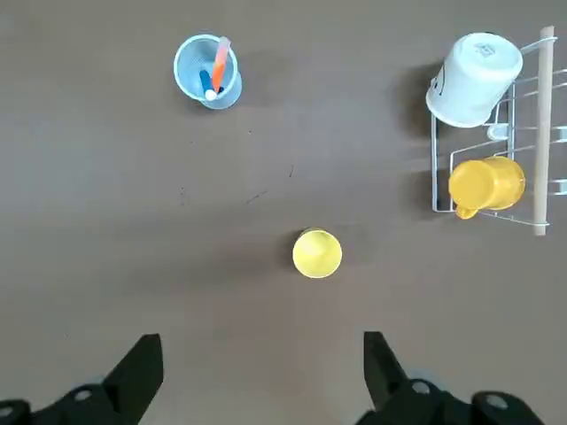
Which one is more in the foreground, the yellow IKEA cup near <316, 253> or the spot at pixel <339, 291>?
The yellow IKEA cup near <316, 253>
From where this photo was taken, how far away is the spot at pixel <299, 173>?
23.4 inches
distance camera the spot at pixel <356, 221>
23.9 inches
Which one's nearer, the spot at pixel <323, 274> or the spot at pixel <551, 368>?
The spot at pixel <323, 274>
